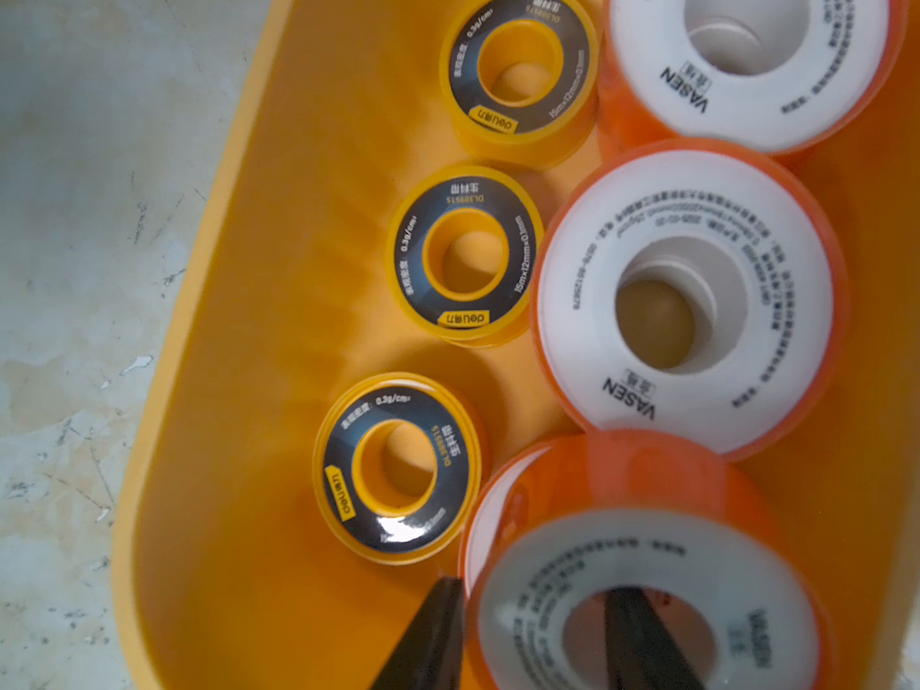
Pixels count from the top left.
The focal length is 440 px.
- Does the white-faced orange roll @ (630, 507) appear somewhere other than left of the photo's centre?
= yes
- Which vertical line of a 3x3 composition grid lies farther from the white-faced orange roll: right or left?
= left
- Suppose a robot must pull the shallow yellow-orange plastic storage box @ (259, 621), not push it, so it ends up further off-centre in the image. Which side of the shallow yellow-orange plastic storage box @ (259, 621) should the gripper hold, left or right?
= left
